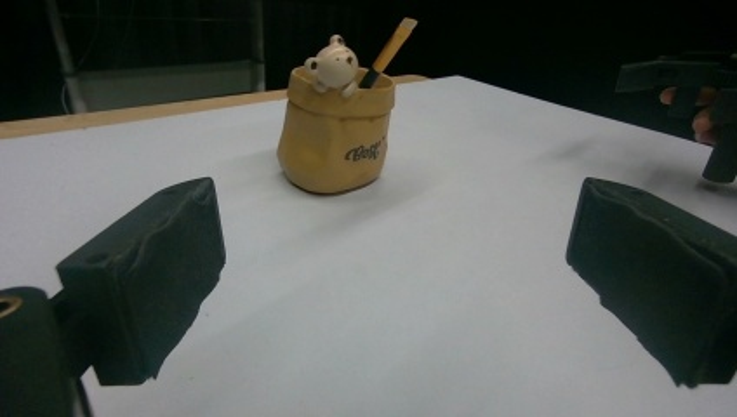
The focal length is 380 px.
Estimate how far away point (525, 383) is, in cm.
16.5
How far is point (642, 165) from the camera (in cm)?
41.1
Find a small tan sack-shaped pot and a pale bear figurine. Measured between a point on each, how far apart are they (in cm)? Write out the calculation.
Small tan sack-shaped pot: pixel (331, 152), depth ≈ 26.0 cm
Pale bear figurine: pixel (334, 65), depth ≈ 22.5 cm
Offset across the image ≈ 4.7 cm
Depth offset = 26.0 - 22.5 = 3.5 cm
Straight-line distance = √(offset across the image² + depth offset²) = √(4.7² + 3.5²) = 5.9 cm
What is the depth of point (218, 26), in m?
1.731
